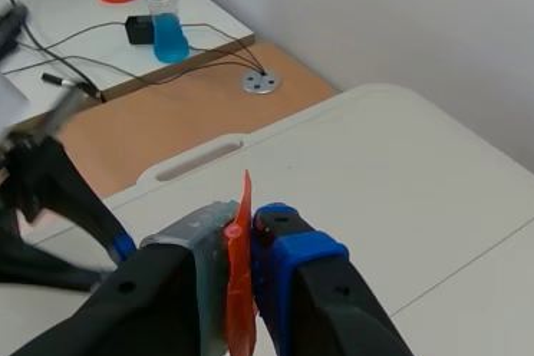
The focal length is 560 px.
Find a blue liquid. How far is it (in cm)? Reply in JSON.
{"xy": [171, 46], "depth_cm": 110.7}
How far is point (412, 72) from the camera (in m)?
0.879
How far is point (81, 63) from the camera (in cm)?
109.9
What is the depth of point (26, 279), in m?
0.279
